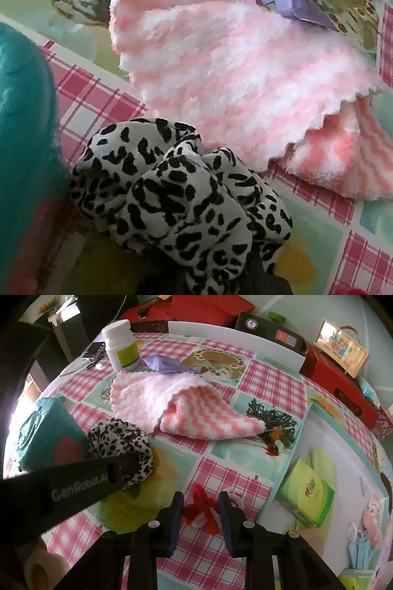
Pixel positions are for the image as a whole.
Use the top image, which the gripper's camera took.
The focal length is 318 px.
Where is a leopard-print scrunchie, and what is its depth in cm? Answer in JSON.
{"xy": [180, 198], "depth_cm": 9.4}
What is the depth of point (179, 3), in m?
0.145
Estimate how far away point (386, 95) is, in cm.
20.7
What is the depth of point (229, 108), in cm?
14.7
